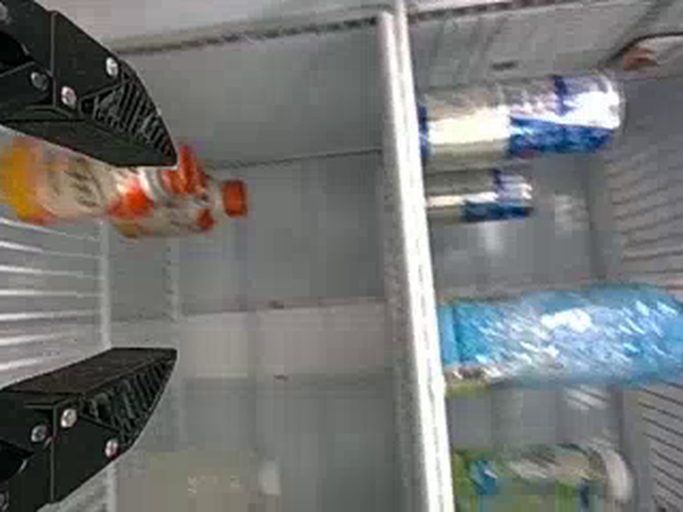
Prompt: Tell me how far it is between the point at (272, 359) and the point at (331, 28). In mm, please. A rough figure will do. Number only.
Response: 408

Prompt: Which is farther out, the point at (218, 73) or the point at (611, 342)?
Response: point at (218, 73)

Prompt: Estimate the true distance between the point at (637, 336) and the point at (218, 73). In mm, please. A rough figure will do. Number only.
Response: 349

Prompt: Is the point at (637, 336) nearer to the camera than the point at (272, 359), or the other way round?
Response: point at (637, 336)

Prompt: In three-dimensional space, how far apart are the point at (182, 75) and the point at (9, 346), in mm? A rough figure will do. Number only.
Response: 242

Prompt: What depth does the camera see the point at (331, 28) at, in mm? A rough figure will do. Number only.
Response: 315

